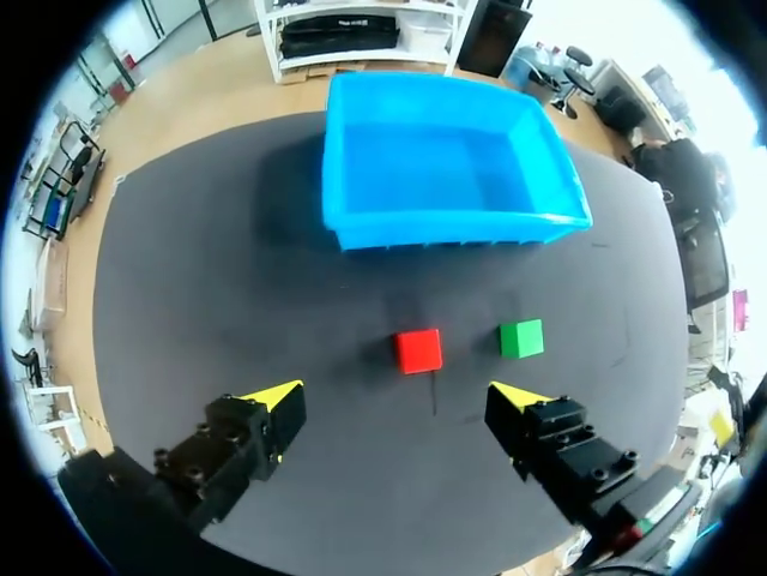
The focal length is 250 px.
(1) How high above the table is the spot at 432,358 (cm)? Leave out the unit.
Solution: 2.8
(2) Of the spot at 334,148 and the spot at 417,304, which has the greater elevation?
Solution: spot at 334,148
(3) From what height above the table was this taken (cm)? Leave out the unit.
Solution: 21.1
